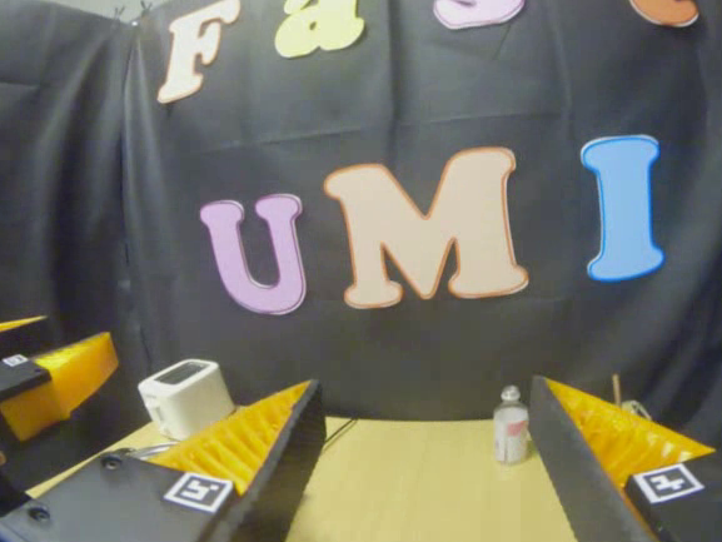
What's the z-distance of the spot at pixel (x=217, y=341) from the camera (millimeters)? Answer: Approx. 971 millimeters.
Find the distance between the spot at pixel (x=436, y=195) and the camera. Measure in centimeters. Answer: Approx. 77.1 centimeters.
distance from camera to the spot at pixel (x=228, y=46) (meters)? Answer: Approx. 0.842 meters.
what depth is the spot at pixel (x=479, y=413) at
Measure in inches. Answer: Approx. 32.4 inches.
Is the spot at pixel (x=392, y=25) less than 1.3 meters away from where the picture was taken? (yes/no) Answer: Yes.
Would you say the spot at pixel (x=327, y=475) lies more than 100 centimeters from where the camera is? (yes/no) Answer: No.
